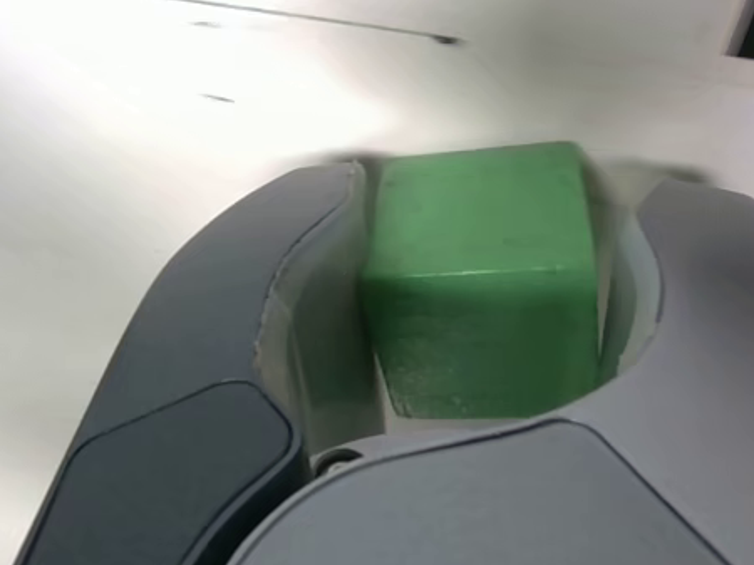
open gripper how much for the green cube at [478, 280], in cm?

4.0 centimeters

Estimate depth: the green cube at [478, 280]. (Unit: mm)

111 millimeters

